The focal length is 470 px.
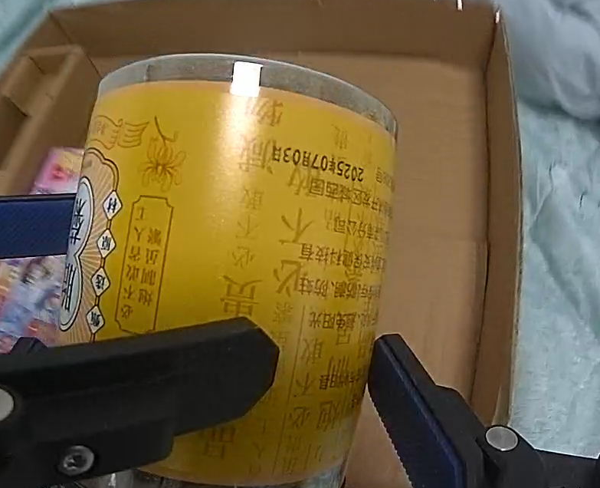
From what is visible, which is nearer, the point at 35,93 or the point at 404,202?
the point at 404,202

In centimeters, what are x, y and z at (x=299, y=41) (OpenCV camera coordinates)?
(0.4, -18.6, 41.5)

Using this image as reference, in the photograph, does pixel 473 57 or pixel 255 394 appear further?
pixel 473 57

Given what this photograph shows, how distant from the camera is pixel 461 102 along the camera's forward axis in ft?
1.190

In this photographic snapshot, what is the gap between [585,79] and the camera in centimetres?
30.4

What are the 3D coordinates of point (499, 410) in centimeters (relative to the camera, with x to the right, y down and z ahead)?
(10.2, 8.2, 21.2)

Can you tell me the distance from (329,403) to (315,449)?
0.40 inches

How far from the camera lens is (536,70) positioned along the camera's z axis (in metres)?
0.340

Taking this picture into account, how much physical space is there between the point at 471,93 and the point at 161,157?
0.342m

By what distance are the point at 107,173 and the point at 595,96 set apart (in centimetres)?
37.2

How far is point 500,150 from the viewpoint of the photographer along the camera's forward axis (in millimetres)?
305

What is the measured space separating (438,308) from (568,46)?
219mm

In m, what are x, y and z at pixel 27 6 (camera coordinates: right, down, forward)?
(-0.378, -0.342, 0.538)

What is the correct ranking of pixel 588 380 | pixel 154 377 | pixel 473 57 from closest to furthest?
pixel 154 377
pixel 588 380
pixel 473 57

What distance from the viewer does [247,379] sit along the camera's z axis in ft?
0.258

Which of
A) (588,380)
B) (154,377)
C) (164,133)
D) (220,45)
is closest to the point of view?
(154,377)

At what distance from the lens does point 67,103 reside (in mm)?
397

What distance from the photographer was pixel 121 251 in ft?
0.292

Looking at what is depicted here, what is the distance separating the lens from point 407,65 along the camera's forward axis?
386 mm

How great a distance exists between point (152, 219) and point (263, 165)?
2.4 centimetres

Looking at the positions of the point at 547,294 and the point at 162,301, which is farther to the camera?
the point at 547,294

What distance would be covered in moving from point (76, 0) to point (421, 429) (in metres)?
0.700

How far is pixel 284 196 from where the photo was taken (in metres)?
0.091
